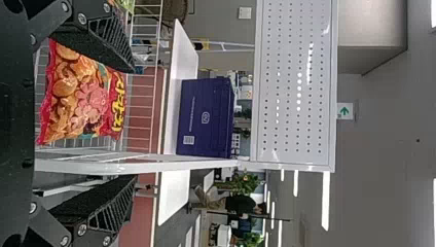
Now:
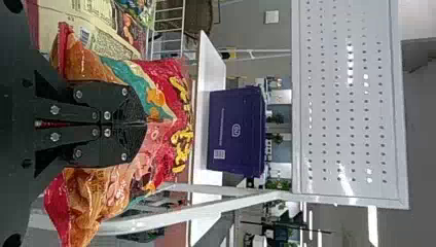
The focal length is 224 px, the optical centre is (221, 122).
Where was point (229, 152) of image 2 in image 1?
[198, 138]
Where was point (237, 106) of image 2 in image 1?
[207, 95]
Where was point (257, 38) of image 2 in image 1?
[230, 32]
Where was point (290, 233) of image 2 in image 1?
[253, 223]
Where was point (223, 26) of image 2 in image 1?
[198, 18]
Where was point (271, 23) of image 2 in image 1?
[244, 19]
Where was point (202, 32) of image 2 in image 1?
[176, 21]
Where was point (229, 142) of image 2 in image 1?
[199, 129]
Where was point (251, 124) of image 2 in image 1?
[220, 112]
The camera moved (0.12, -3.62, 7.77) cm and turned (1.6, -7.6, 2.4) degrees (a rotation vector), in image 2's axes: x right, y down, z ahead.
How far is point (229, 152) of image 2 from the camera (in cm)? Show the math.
Match in image 1: (198, 138)
Lens distortion: small
Corrected for the turn = (198, 138) rotated by (-1.6, 7.6, -2.4) degrees = (229, 145)
Shift in y = 145 - 152 = -7 px, too small to triangulate
Estimated depth ≈ 132.3 cm
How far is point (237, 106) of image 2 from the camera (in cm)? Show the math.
Match in image 1: (207, 95)
Lens distortion: small
Corrected for the turn = (207, 95) rotated by (-1.6, 7.6, -2.4) degrees = (236, 101)
Shift in y = 101 - 106 = -5 px, too small to triangulate
Estimated depth ≈ 134.9 cm
